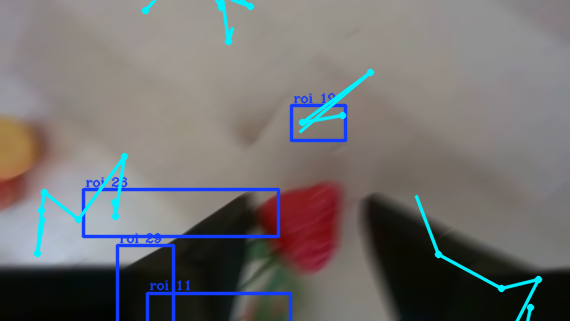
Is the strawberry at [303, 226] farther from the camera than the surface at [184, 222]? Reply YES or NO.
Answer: NO
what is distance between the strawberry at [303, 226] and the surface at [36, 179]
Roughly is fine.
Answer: about 6in
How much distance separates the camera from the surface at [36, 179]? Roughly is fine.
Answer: about 6in
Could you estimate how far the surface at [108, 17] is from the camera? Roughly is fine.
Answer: about 5in
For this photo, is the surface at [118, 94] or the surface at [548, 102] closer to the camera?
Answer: the surface at [548, 102]
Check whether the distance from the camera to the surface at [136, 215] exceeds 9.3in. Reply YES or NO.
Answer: NO
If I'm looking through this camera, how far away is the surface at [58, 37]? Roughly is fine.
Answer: about 5in
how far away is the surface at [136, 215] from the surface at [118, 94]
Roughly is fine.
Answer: about 2in
